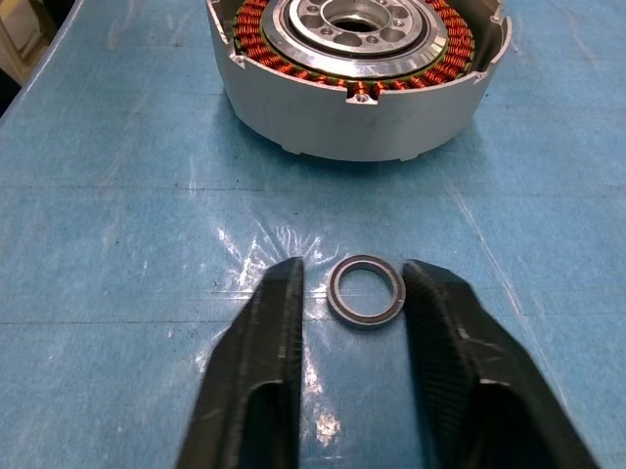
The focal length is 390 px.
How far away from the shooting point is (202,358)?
0.096 meters

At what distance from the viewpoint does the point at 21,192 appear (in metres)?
0.120

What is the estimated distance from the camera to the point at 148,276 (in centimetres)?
10.7

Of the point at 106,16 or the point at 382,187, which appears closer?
the point at 382,187

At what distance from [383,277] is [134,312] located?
68mm

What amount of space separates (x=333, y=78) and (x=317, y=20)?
0.030 meters

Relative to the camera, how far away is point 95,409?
8.9 centimetres

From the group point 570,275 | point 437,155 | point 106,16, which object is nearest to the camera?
point 570,275

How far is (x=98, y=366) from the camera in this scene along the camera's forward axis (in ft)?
0.308

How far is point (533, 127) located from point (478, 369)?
0.124 metres

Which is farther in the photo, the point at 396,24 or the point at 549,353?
the point at 396,24

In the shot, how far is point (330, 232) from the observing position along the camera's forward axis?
0.383ft

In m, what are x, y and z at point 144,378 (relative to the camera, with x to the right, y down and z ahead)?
(-0.040, 0.035, 0.093)

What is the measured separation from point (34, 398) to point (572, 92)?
0.216m

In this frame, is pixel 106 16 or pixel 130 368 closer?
pixel 130 368

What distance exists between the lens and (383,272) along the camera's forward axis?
0.348 feet

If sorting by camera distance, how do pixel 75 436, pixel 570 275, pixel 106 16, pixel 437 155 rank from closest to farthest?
pixel 75 436
pixel 570 275
pixel 437 155
pixel 106 16

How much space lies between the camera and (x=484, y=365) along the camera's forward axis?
2.42 inches

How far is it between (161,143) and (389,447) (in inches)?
4.61

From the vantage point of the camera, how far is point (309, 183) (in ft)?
0.417

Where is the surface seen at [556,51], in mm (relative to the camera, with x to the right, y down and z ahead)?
(117, -87, 180)

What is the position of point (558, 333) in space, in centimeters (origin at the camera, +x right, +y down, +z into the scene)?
(6.7, 2.6, 10.3)
